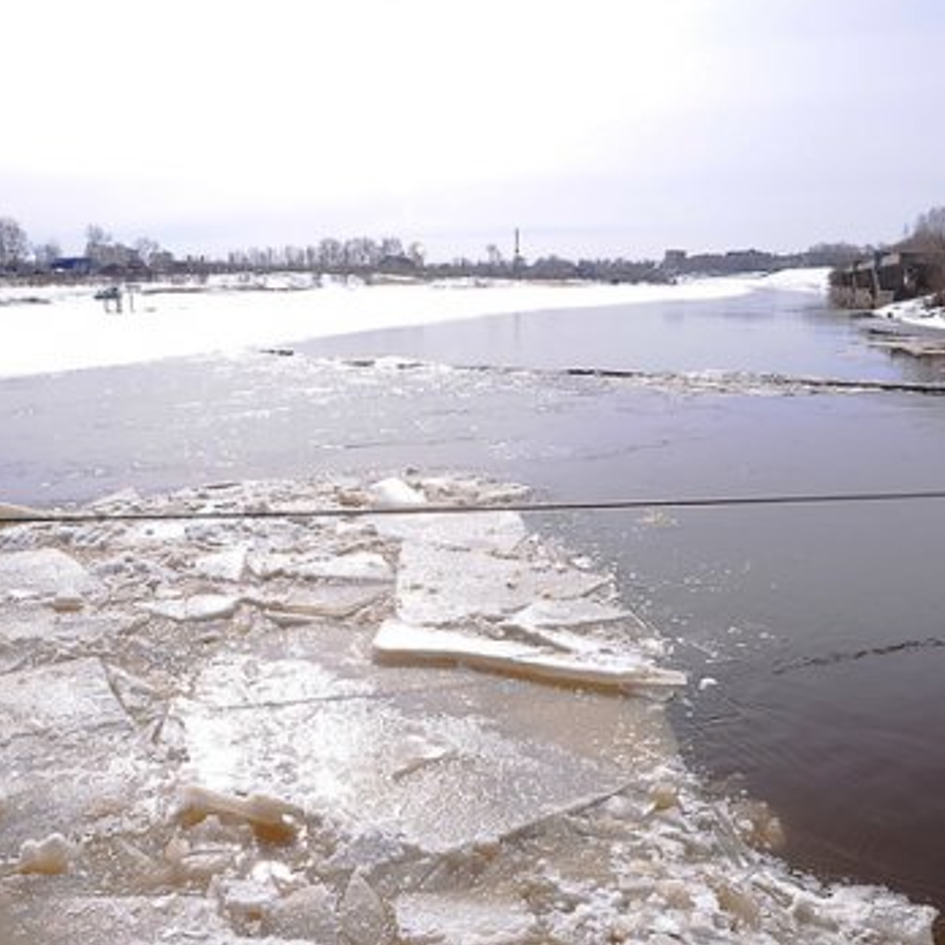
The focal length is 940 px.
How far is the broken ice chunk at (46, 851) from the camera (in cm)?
298.4
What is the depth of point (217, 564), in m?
5.996
